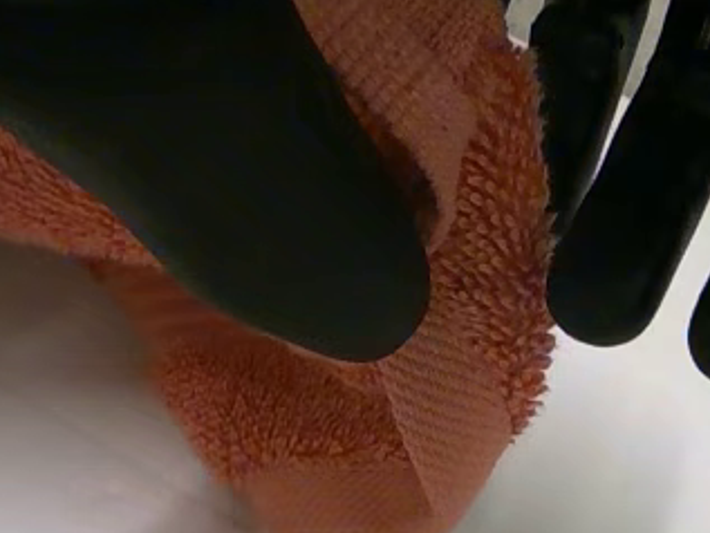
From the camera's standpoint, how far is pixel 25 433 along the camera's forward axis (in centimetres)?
18.2

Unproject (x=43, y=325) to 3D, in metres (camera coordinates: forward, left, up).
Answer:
(0.204, 0.067, -0.014)

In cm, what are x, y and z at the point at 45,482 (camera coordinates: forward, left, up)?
(17.5, 5.9, -4.2)

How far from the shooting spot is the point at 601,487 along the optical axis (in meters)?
0.230

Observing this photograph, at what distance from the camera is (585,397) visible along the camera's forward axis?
0.874ft

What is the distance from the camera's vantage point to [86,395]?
0.637ft

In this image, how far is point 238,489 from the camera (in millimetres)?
181

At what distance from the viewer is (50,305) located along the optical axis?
0.209m

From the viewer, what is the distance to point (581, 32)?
0.137 metres

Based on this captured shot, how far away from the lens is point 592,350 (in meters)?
0.295

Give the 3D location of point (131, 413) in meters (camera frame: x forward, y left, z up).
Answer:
(0.194, 0.047, -0.032)

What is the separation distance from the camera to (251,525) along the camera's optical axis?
180mm
